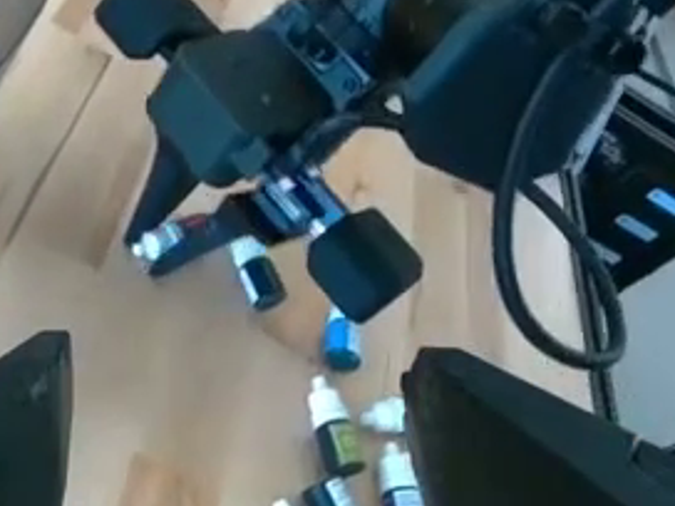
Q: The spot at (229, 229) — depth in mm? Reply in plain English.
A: The spot at (229, 229) appears at a camera distance of 362 mm.
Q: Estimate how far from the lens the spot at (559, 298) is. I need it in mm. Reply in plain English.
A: The picture puts the spot at (559, 298) at a depth of 597 mm.
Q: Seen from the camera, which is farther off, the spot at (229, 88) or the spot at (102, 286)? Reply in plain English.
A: Measured from the camera, the farther of the spot at (229, 88) and the spot at (102, 286) is the spot at (102, 286).
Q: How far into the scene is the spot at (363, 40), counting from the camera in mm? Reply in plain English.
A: The spot at (363, 40) sits 320 mm from the camera.
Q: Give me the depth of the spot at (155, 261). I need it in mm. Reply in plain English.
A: Along the camera's viewing axis, the spot at (155, 261) is 389 mm out.
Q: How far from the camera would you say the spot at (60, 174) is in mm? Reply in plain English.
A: The spot at (60, 174) has a depth from the camera of 395 mm.
